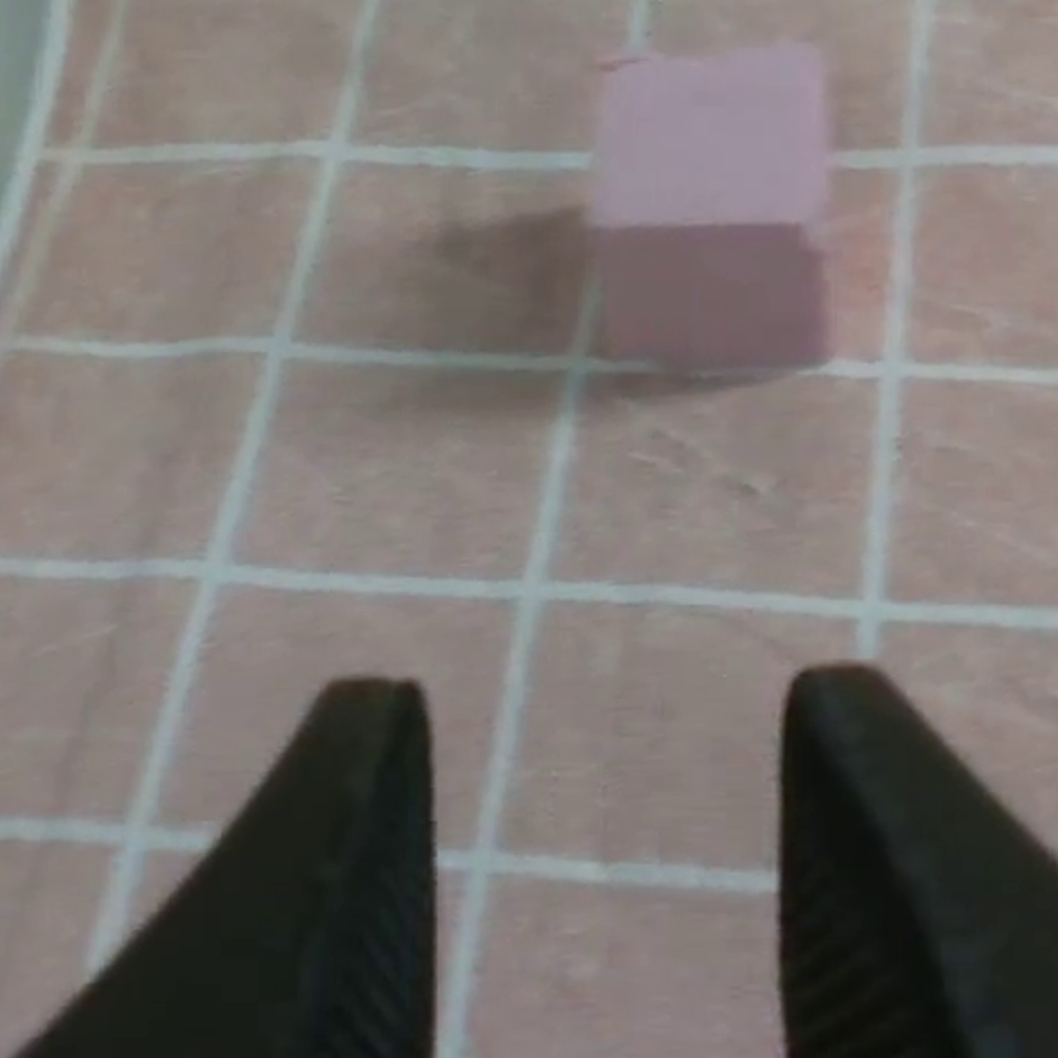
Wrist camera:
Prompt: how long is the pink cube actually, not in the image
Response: Approx. 0.046 m.

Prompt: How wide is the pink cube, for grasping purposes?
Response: Approx. 0.033 m.

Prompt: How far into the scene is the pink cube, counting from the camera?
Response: Approx. 0.293 m.

